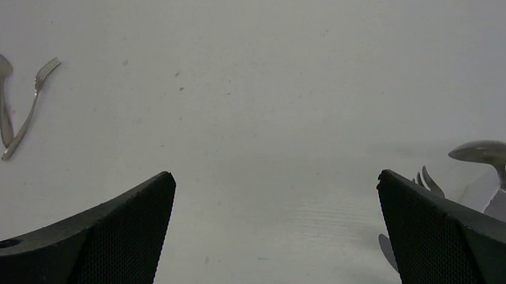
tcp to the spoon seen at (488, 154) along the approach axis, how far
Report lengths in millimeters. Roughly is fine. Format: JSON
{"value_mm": 55}
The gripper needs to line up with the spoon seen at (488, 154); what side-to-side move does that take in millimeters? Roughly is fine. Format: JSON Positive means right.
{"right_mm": 143}
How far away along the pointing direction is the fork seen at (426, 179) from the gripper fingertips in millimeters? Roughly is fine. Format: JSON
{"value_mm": 125}
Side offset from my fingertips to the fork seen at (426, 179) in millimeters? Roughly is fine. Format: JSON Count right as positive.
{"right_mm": 167}
